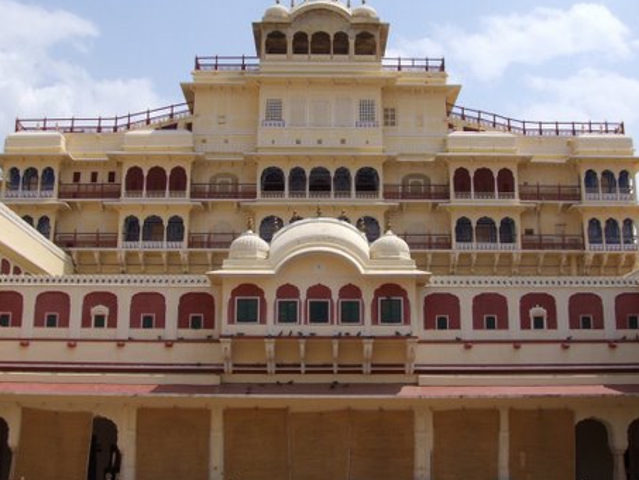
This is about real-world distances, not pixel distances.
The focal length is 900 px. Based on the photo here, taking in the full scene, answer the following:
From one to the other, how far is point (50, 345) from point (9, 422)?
3468 mm

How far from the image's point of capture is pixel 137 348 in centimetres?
3448

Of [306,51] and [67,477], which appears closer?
[67,477]

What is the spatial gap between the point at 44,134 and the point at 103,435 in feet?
65.1

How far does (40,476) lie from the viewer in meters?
31.2

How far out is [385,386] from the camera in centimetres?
3303

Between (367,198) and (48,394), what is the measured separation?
21.9m

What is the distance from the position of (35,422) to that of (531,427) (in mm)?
17578

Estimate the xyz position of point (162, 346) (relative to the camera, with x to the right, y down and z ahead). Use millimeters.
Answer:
(-6001, 4081, 34449)

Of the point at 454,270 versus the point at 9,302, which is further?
the point at 454,270

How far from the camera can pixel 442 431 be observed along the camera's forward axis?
3199 centimetres

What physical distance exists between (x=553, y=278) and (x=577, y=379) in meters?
4.09

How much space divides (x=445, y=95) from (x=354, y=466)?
2608 cm

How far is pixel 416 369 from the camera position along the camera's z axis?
34.0 metres

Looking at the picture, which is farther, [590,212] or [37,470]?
[590,212]

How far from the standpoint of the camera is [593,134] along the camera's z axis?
51245mm

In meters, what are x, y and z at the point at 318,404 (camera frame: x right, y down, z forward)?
(-0.05, 5.80, 31.71)

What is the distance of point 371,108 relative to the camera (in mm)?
49638

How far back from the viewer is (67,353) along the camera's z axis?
3442 cm

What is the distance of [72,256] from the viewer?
48412mm

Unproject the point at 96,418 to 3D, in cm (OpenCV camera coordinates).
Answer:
(-898, 718, 3618)
